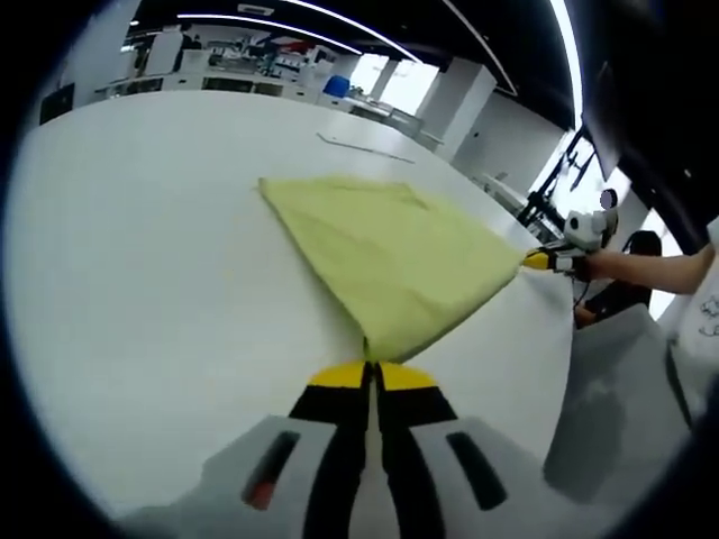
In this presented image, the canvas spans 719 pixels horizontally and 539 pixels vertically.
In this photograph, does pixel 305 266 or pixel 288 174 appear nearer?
pixel 305 266

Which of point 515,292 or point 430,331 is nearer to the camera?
point 430,331

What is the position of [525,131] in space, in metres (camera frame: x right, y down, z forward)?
(3.141, -2.720, 3.491)

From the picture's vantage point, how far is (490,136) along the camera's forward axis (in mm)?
4010

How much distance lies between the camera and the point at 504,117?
368.3 centimetres

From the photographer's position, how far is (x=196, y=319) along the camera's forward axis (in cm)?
10.1

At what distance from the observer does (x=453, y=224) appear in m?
0.353

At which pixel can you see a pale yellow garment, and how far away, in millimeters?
[393, 253], 216 millimeters

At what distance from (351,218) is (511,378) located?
218 millimetres

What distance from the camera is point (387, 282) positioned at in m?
0.180

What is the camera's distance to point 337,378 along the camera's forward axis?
0.097m

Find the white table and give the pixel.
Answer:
[146, 281]

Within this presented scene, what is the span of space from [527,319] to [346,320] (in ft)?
0.828

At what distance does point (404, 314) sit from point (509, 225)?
2.146 ft

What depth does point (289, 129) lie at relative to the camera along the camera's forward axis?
0.417 meters

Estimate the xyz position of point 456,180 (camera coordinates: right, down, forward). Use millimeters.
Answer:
(299, -298, 749)

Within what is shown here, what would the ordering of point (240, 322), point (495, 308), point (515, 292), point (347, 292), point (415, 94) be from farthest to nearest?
point (415, 94), point (515, 292), point (495, 308), point (347, 292), point (240, 322)

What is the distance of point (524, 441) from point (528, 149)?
17.065 feet

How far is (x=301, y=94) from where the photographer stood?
1.814 m
